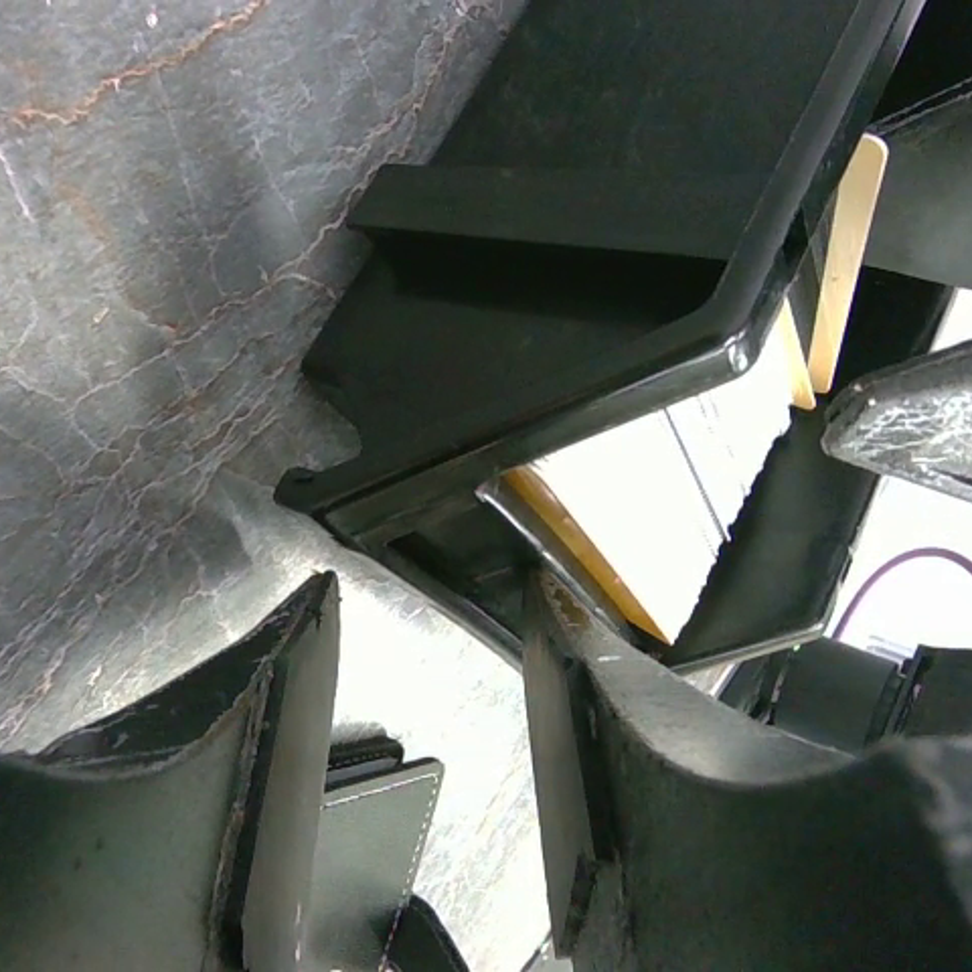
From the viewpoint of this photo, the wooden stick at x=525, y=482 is 116 millimeters away.
